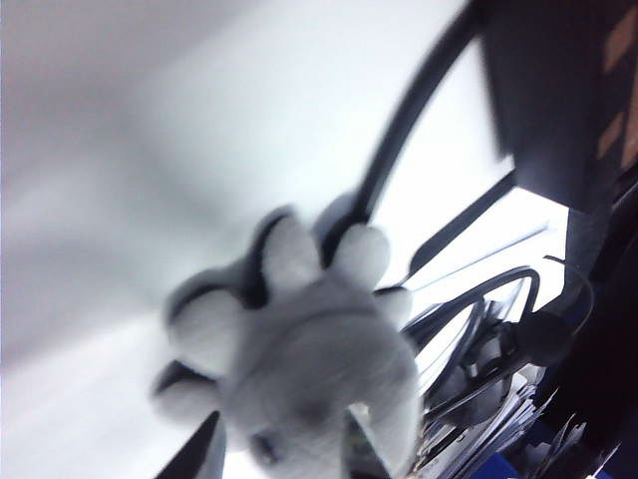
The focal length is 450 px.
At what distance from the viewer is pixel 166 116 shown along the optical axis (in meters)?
0.091

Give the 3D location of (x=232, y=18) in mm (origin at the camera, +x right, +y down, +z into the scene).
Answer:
(-18, -43, 89)

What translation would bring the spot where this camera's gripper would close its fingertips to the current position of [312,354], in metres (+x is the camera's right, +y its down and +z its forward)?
(0.006, -0.007, 0.022)

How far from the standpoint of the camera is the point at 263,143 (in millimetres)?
111

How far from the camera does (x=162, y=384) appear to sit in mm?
134

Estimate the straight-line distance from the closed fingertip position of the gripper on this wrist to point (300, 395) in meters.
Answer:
0.017

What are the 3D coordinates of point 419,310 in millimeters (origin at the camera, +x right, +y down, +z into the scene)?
(49, 38, 237)

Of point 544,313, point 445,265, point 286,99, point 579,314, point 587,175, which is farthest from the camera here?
point 579,314

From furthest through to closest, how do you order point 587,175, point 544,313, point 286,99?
point 544,313
point 587,175
point 286,99

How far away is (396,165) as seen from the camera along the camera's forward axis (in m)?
0.143

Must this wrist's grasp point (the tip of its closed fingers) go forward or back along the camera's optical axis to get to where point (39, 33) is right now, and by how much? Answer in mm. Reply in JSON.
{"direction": "back", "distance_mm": 26}

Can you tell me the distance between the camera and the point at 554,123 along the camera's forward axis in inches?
5.89

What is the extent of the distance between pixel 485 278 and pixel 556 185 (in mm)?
108

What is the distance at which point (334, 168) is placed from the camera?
133mm

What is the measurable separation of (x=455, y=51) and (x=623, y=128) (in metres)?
0.074

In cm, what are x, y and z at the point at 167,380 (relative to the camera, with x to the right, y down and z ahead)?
(-4.6, 4.2, 13.5)

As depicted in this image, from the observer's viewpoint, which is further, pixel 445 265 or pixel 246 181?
pixel 445 265

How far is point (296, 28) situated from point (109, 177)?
51 millimetres

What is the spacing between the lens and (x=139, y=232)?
101 millimetres

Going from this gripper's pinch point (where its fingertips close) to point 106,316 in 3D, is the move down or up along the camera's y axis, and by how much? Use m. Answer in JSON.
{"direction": "up", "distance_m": 0.019}

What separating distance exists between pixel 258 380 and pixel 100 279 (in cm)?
4.6

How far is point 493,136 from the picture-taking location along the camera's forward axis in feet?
0.617

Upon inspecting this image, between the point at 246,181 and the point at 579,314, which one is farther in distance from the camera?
the point at 579,314

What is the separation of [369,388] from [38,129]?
0.090 meters

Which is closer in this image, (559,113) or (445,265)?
(559,113)

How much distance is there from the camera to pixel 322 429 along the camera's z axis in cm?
10.9

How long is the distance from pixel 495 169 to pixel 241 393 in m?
0.152
